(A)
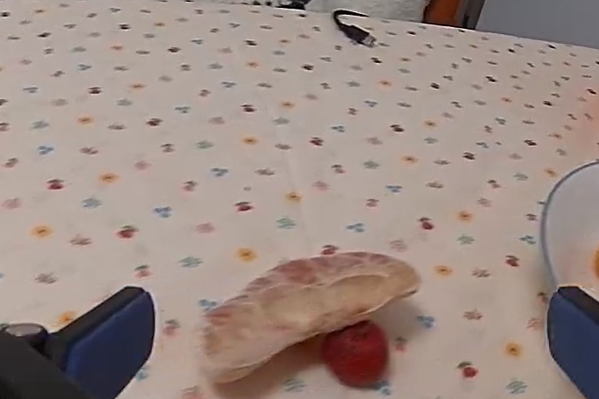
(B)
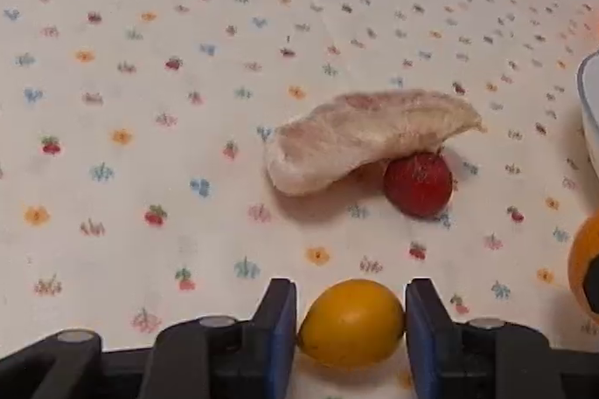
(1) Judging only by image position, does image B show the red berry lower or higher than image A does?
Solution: higher
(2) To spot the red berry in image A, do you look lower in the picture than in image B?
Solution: yes
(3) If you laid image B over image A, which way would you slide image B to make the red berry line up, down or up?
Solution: down
